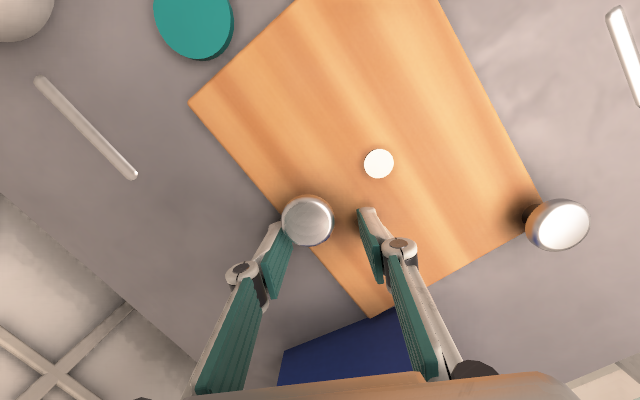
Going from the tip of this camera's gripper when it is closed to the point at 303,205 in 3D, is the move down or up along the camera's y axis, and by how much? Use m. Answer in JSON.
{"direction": "up", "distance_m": 0.024}

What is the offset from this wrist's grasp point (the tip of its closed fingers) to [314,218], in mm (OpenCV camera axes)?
(-6, -16, -11)

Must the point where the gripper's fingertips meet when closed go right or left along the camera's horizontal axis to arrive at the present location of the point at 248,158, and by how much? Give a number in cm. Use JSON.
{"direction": "left", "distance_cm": 5.2}

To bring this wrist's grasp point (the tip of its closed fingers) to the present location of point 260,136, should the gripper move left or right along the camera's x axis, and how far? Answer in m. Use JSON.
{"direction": "left", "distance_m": 0.043}

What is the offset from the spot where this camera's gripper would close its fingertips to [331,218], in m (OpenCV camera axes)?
(0.005, -0.016, -0.010)

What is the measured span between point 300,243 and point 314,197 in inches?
1.29

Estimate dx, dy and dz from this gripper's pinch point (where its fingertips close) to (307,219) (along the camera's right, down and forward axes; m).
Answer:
(-0.011, -0.015, -0.010)

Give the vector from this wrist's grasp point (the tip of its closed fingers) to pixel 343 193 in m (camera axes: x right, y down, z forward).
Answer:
(0.014, -0.032, 0.009)

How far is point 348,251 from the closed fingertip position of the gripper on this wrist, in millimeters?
33

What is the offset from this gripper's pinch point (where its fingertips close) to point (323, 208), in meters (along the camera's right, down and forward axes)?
(0.000, -0.022, -0.013)

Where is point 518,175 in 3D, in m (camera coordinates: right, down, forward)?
(0.138, -0.017, 0.172)

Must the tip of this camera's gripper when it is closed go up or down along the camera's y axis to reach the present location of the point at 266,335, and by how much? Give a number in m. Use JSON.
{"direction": "down", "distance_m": 0.096}

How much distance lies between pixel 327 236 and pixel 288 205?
0.108 ft

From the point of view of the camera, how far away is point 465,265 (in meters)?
0.200

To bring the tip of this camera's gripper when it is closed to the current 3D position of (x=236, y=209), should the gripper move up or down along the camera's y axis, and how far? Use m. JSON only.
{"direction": "up", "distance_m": 0.020}

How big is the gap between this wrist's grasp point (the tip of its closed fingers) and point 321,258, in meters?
0.031

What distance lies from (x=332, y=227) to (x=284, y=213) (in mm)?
33

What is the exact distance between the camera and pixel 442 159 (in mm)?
170

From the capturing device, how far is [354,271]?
19.8 cm

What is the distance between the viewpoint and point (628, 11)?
146mm
